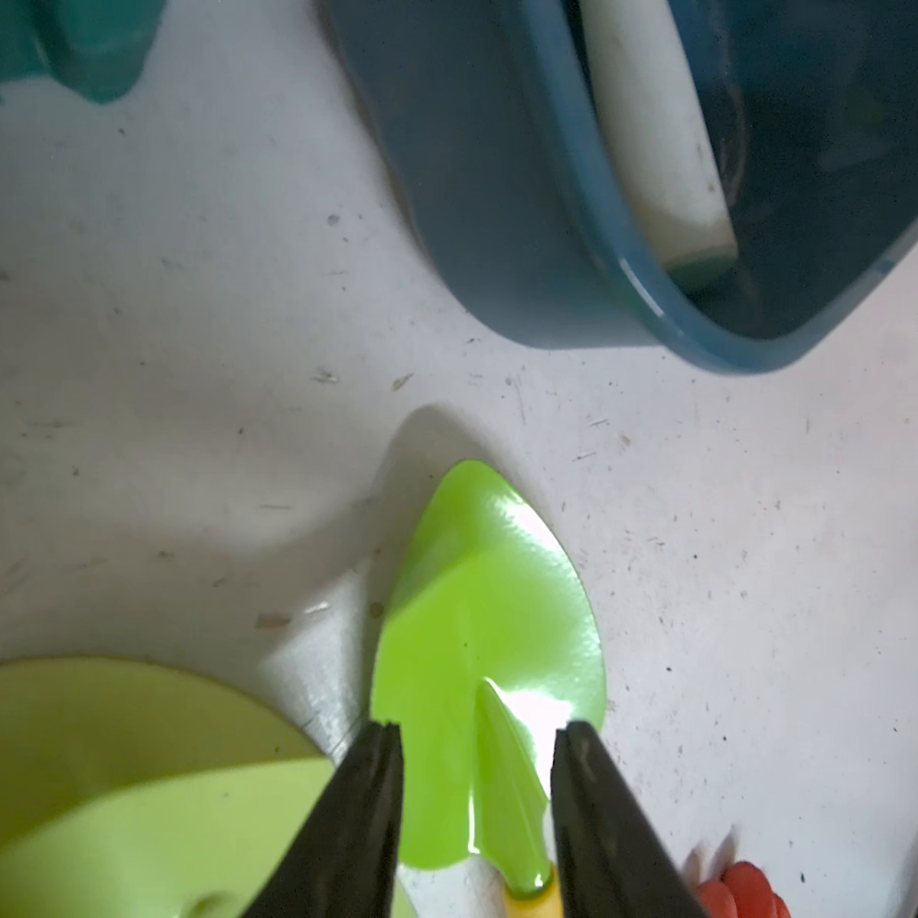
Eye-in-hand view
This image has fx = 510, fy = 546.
**Identify whether the pale green shovel at column 104, row 756 is left or right of the gripper in the image.**
left

